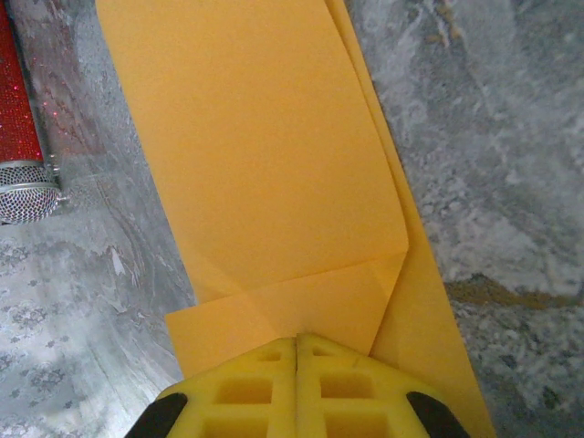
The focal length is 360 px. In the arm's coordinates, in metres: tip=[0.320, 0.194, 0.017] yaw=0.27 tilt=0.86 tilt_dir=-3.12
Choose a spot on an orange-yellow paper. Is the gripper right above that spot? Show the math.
Orange-yellow paper: at (256, 111)
Spot straight below the gripper: (304, 349)
Error right in the picture: about -0.012 m
Error up in the picture: about 0.061 m
Picture right, in the arm's axes = (cos(yaw), sin(yaw)) = (cos(0.27), sin(0.27)) = (0.964, 0.267)
Picture up, in the arm's axes = (-sin(yaw), cos(yaw)) = (-0.267, 0.964)
Move = error right * picture right + error up * picture up = -0.012 * (0.964, 0.267) + 0.061 * (-0.267, 0.964) = (-0.028, 0.056) m
New position = tip + move = (0.320, 0.194) + (-0.028, 0.056) = (0.292, 0.250) m
Length of the move = sqrt((-0.028)^2 + 0.056^2) = 0.063 m
Lined up (within 0.02 m)? 0.063 >= 0.02, so no
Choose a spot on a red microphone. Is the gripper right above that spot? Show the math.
Red microphone: at (29, 187)
Spot straight below the gripper: (304, 349)
Error right in the picture: about -0.281 m
Error up in the picture: about 0.018 m
Picture right, in the arm's axes = (cos(yaw), sin(yaw)) = (cos(0.27), sin(0.27)) = (0.964, 0.267)
Picture up, in the arm's axes = (-sin(yaw), cos(yaw)) = (-0.267, 0.964)
Move = error right * picture right + error up * picture up = -0.281 * (0.964, 0.267) + 0.018 * (-0.267, 0.964) = (-0.276, -0.058) m
New position = tip + move = (0.320, 0.194) + (-0.276, -0.058) = (0.044, 0.136) m
Length of the move = sqrt((-0.276)^2 + (-0.058)^2) = 0.282 m
Lined up (within 0.02 m)? 0.282 >= 0.02, so no
